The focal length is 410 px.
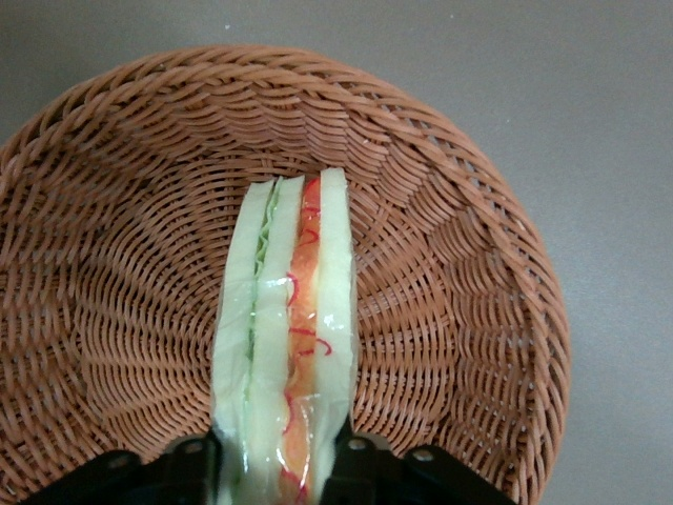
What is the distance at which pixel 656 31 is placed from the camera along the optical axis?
0.203m

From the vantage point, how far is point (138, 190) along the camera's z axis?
0.217m

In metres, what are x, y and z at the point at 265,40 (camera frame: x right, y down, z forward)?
(-0.039, -0.115, 0.215)

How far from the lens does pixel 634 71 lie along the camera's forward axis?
206 mm

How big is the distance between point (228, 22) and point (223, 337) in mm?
171

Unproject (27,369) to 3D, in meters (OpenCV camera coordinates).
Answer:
(-0.166, 0.060, 0.216)

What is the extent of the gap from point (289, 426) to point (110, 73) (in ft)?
0.514

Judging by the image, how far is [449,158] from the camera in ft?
0.540

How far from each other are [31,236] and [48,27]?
11.7 centimetres

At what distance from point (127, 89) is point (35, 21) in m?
0.112

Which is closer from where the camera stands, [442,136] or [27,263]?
[442,136]

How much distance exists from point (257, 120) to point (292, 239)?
70 mm

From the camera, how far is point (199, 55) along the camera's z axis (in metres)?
0.165

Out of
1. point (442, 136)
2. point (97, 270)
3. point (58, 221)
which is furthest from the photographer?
point (97, 270)

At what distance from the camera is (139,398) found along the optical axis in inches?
9.14

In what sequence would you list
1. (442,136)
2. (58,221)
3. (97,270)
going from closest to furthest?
1. (442,136)
2. (58,221)
3. (97,270)

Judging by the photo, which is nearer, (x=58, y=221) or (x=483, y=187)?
(x=483, y=187)

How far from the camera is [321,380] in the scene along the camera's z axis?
131mm

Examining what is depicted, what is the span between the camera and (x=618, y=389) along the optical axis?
23.1 centimetres

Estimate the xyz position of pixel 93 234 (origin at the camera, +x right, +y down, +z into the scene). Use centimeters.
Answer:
(-13.3, -1.3, 21.9)

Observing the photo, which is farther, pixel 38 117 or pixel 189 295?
pixel 189 295

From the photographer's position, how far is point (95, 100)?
16.8 centimetres

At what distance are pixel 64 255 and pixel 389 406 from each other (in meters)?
0.192
